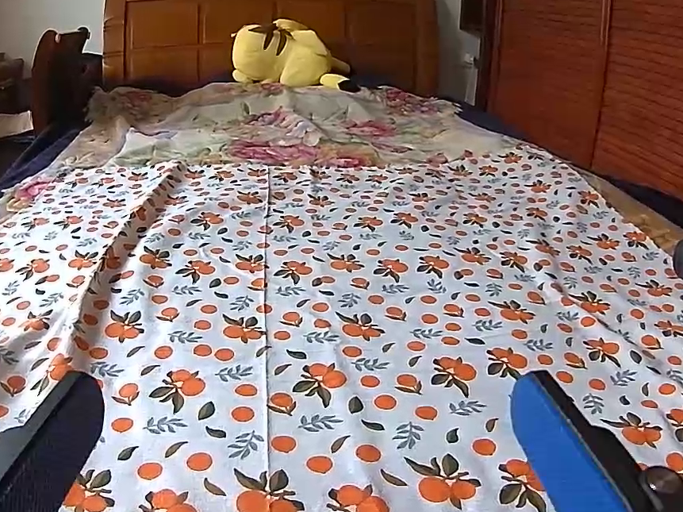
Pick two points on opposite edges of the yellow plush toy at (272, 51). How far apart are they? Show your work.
Physical size: about 36.0 cm
Endpoints: (232, 51), (330, 53)
Size in pixels = sqrt((330 - 232)^2 + (53 - 51)^2) = 98 px
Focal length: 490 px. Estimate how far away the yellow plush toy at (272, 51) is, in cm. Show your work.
Depth = focal length * physical size / size in pixels = 490 * 36.0 / 98 = 180.0 cm
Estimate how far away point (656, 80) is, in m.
0.907
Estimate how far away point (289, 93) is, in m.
1.634
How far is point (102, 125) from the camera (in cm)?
138.4
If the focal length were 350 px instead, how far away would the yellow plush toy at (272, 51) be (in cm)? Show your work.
Depth = focal length * physical size / size in pixels = 350 * 36.0 / 98 = 128.6 cm
